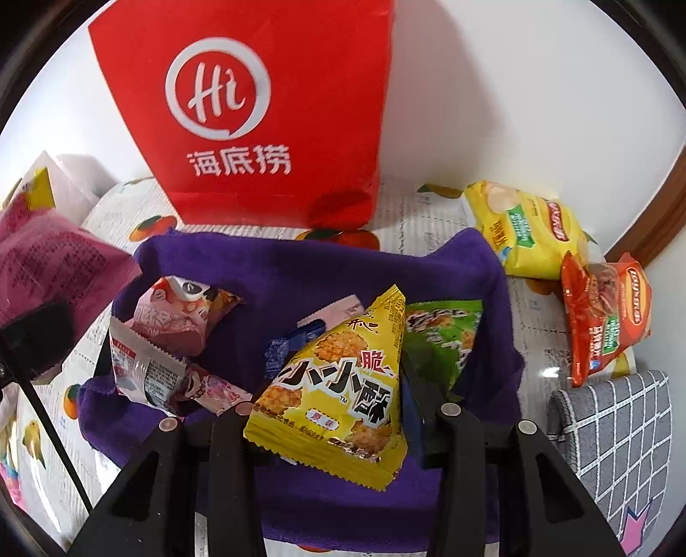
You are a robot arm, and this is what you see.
| farther of the pink packet near (180, 317) and the yellow triangular snack bag near (343, 369) | the pink packet |
| farther of the point at (458, 179) and the red paper bag near (257, 86) | the point at (458, 179) |
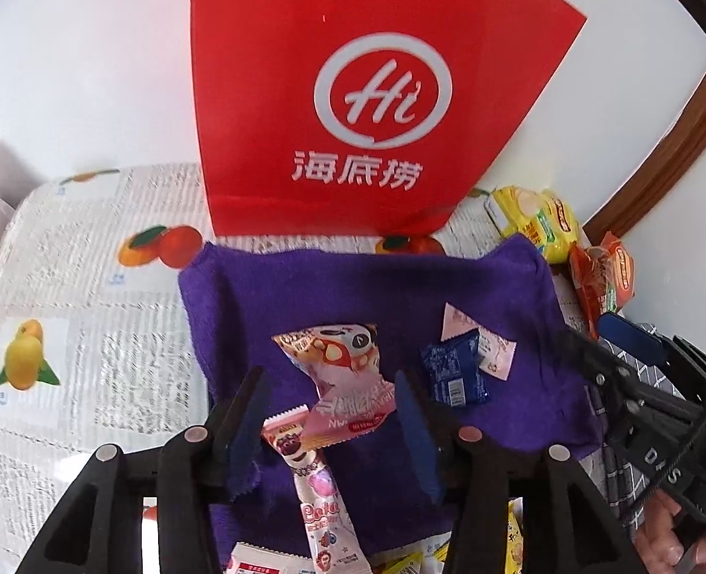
| farther of the point at (352, 139) and the purple towel near (287, 292) | the purple towel near (287, 292) |
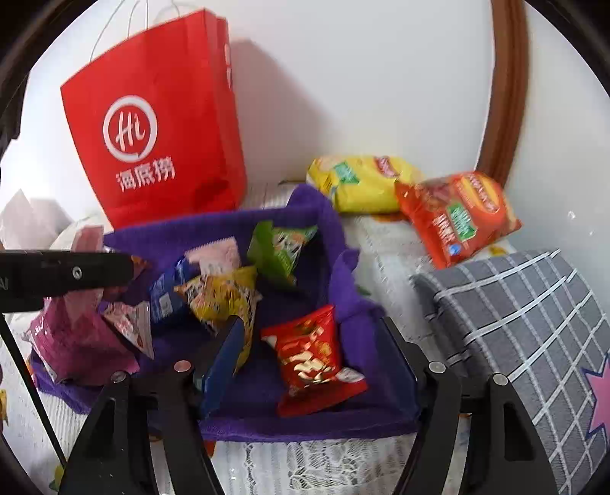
| farther of the purple cloth near (305, 419) and the point at (310, 207) | the point at (310, 207) |
